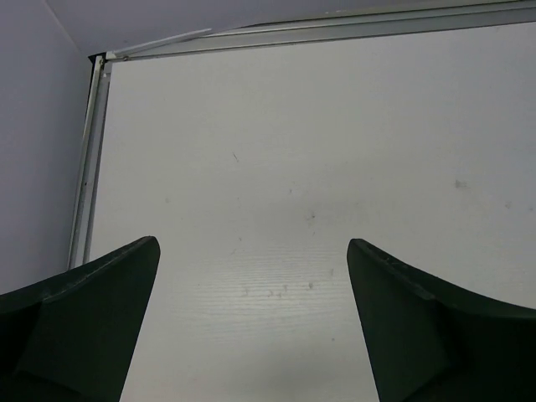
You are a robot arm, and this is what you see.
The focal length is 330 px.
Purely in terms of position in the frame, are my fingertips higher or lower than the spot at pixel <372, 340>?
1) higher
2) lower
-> 1
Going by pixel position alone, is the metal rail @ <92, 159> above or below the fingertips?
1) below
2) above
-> 2
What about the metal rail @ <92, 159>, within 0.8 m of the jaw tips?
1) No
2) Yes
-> 2
